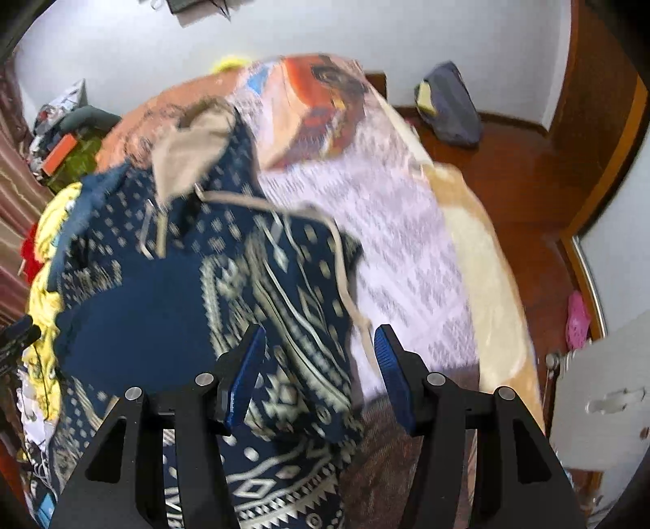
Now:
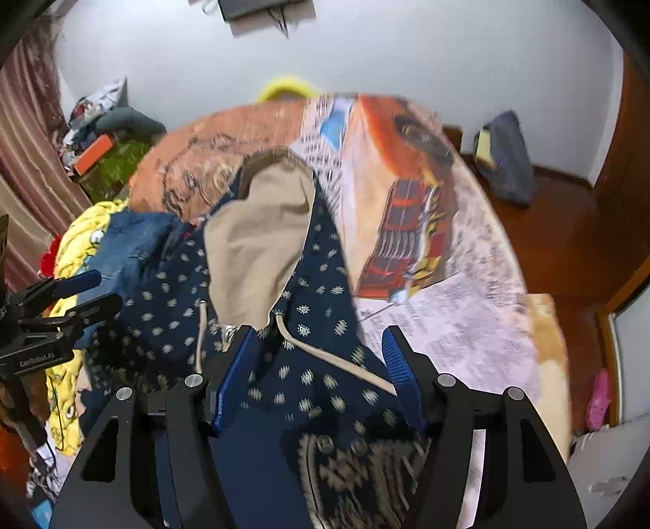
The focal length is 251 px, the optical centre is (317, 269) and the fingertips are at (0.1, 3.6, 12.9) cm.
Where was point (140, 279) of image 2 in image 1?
[105, 202]
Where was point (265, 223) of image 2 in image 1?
[196, 143]
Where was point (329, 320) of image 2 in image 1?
[237, 186]
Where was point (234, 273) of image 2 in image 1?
[171, 173]
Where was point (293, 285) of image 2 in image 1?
[212, 171]
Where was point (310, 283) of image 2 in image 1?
[224, 169]
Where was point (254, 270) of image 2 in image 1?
[186, 169]
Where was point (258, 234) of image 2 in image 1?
[191, 150]
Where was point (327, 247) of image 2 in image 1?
[240, 149]
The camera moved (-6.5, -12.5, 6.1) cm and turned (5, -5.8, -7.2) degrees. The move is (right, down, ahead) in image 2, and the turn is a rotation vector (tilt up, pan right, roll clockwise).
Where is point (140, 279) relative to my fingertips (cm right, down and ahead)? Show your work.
Match in image 1: (105, 202)
Lens distortion: too large to triangulate
Depth ≈ 26.1 cm
Right of the camera ≈ -22.4 cm
Down from the camera ≈ 1.3 cm
Offset = (right, down, depth) - fingertips = (-22.4, 1.3, 26.1) - (0.1, 3.6, 12.9) = (-22.5, -2.3, 13.2) cm
Between the fingers? no
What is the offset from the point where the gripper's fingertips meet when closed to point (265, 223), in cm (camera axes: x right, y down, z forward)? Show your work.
Match in image 1: (196, 143)
Lens distortion: too large to triangulate
Depth ≈ 26.6 cm
Right of the camera ≈ -5.7 cm
Down from the camera ≈ -5.0 cm
Offset = (right, down, depth) - fingertips = (-5.7, -5.0, 26.6) - (0.1, 3.6, 12.9) = (-5.8, -8.6, 13.7) cm
Between the fingers? no
